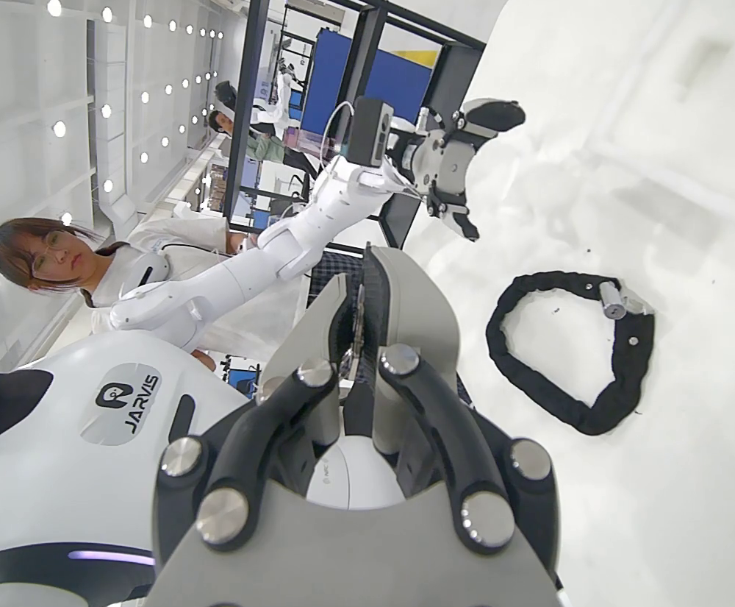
Query: Depth to the surface at (586,154), please.
Result: 42 cm
Query: Estimate the true distance between the surface at (89,57) and the surface at (595,95).
Result: 563 cm
Query: Say which is nearer to the lens: the surface at (375,129) or the surface at (595,95).
Result: the surface at (375,129)
Query: What's the distance to the surface at (531,229) from the camera position?
Result: 50 cm
